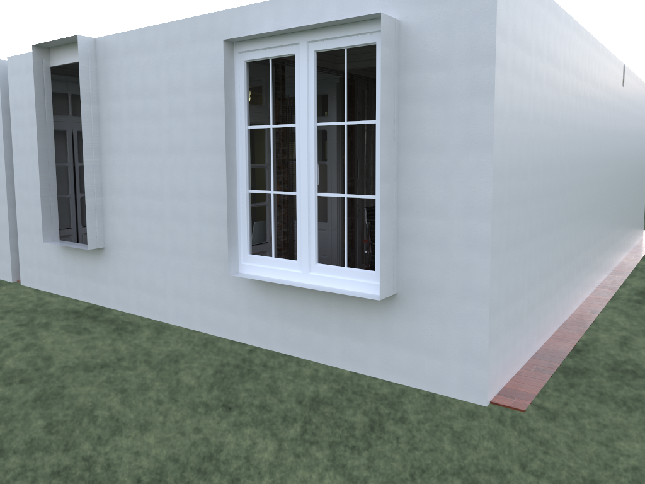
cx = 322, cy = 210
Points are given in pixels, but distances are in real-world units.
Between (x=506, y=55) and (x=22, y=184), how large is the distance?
20.7 feet

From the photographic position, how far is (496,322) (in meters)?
3.90

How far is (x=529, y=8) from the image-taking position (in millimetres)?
4144

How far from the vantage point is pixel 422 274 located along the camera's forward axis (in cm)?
404

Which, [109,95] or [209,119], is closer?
[209,119]

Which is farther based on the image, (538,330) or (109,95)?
(109,95)

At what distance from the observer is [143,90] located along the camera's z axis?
570cm

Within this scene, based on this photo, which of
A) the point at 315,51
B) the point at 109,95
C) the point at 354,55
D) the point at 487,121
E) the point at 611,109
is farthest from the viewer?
the point at 611,109

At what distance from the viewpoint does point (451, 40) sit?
3765 mm

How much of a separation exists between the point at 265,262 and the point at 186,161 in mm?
1400

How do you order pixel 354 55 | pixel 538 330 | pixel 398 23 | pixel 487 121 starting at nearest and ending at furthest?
pixel 487 121
pixel 398 23
pixel 538 330
pixel 354 55

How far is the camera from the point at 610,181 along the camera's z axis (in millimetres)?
7619

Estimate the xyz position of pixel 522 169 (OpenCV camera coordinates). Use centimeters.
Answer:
(151, -31, 422)

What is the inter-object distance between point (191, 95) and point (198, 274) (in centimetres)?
172

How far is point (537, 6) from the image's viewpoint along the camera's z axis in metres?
4.32

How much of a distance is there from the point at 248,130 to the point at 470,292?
7.74 ft

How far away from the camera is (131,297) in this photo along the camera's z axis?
612cm

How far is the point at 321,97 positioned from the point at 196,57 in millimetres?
2963

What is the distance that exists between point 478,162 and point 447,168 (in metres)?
0.22

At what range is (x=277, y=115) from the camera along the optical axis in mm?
6353

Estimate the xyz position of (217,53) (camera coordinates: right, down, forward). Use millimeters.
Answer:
(-949, -1425, 5046)

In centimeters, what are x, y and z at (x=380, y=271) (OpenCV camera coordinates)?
(41, 43, 394)

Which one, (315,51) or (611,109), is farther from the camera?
(611,109)
